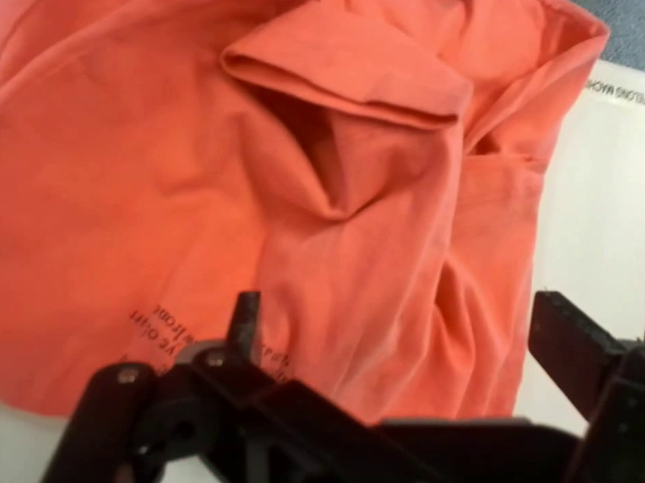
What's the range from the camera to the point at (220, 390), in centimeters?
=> The depth is 10.3 cm.
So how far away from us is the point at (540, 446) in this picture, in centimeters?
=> Roughly 9.2 cm.
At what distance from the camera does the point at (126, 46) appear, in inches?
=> Roughly 8.3 in.
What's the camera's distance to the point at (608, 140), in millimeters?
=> I'd estimate 351 mm.
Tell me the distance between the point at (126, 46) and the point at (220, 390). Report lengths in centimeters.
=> They're about 16.9 cm apart.
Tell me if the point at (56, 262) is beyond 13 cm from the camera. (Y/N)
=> Y.
